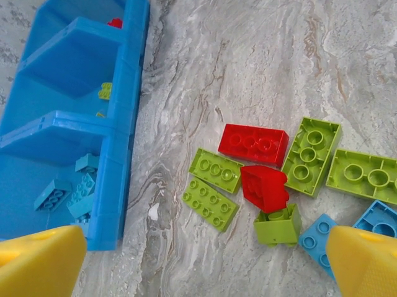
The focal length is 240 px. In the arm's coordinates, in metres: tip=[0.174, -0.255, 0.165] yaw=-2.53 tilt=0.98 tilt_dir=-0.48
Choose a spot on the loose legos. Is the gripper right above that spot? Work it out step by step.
Loose legos: at (263, 186)
Where the gripper would land: (296, 242)
Error right in the image ≈ -0.015 m
Error up in the image ≈ 0.042 m
Image right, in the arm's axes = (cos(yaw), sin(yaw)) = (cos(-2.53), sin(-2.53)) = (-0.819, -0.574)
Image up, in the arm's axes = (-sin(yaw), cos(yaw)) = (0.574, -0.819)
Move = error right * image right + error up * image up = -0.015 * (-0.819, -0.574) + 0.042 * (0.574, -0.819) = (0.036, -0.026) m
Goal = tip + move = (0.174, -0.255) + (0.036, -0.026) = (0.210, -0.281) m
Length of the move = sqrt(0.036^2 + (-0.026)^2) = 0.044 m
Lined up (within 0.02 m)? 0.044 >= 0.02, so no
